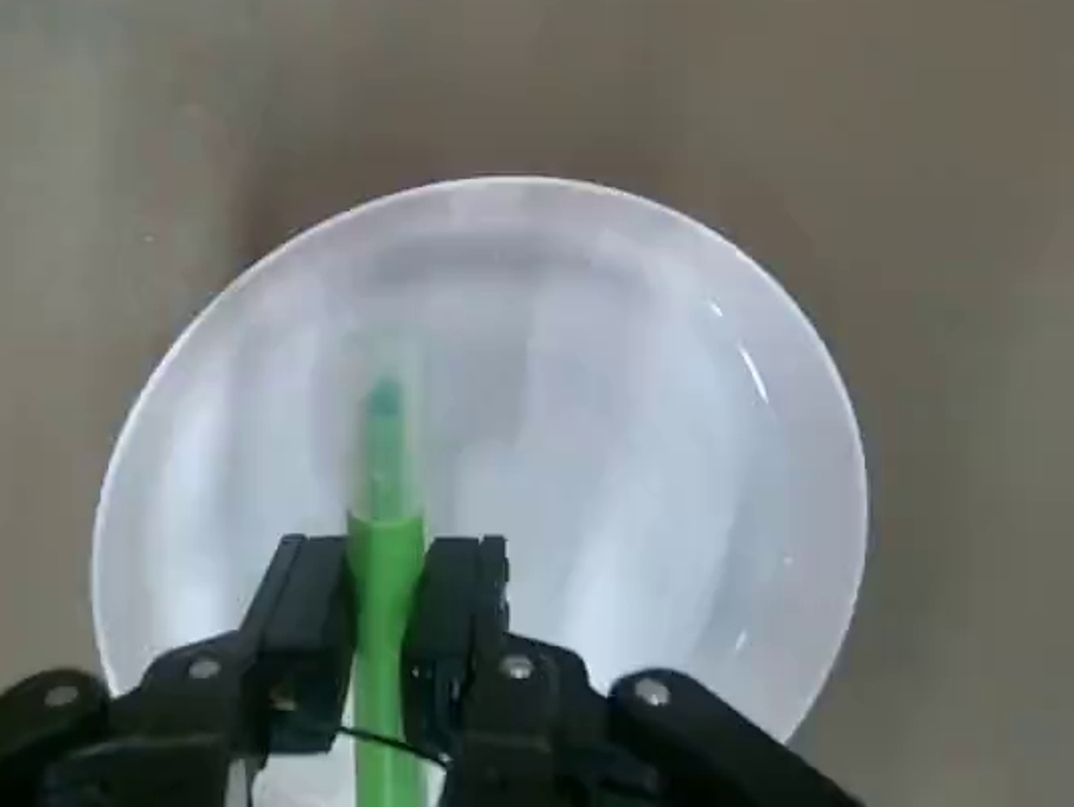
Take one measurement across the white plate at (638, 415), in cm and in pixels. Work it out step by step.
True span ≈ 17.3 cm
Edges: (129, 419), (863, 472)
Span in the image = √((863 − 129)² + (472 − 419)²) = 736 px
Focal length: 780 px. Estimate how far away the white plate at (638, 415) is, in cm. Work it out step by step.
Distance = focal length × true span ÷ span in the image = 780 × 17.3 ÷ 736 = 18.3 cm
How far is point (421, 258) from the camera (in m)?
0.178
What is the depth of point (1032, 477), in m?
0.221
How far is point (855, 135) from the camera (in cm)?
19.4
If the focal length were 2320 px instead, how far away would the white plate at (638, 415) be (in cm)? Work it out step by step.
Distance = focal length × true span ÷ span in the image = 2320 × 17.3 ÷ 736 = 54.5 cm
